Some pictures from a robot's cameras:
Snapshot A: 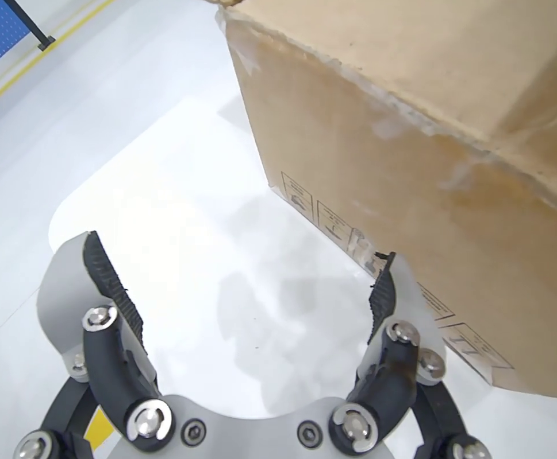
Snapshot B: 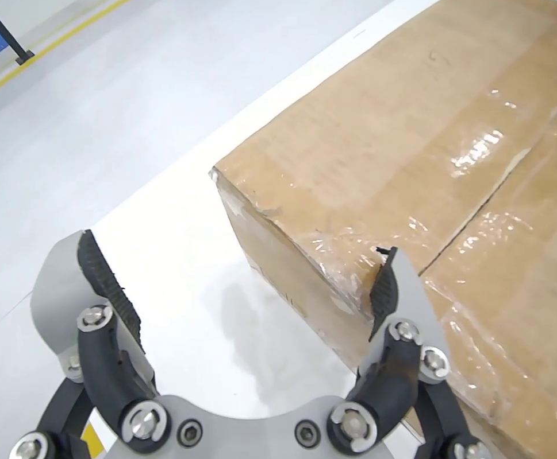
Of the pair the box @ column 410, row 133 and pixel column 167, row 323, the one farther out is pixel column 167, row 323.
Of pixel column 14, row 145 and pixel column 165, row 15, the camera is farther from pixel column 165, row 15.
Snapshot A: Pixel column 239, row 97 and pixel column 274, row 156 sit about 6.9 in from each other.
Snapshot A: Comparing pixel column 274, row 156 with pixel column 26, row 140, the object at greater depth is pixel column 26, row 140.
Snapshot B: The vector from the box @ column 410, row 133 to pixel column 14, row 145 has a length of 79.4 in.
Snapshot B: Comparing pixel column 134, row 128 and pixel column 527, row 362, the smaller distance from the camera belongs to pixel column 527, row 362.
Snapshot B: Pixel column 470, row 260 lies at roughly 4.8 in from the camera.
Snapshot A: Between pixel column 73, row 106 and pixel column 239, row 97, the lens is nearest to pixel column 239, row 97.
